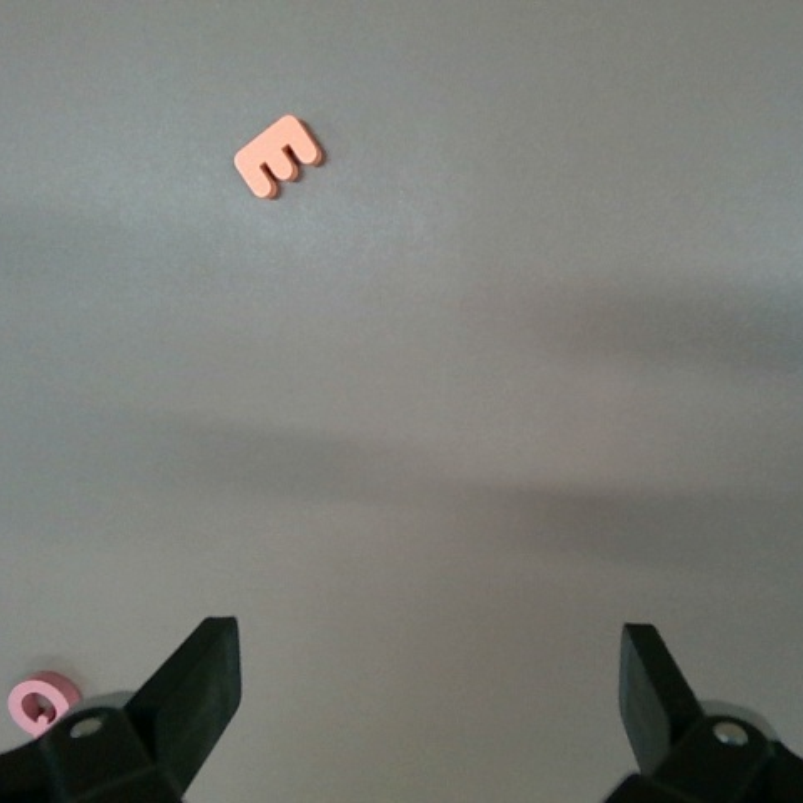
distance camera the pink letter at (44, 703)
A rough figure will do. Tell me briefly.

Close to 0.33 m.

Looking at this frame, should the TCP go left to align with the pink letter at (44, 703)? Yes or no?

yes

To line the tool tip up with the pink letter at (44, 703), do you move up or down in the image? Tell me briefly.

Needs to go down.

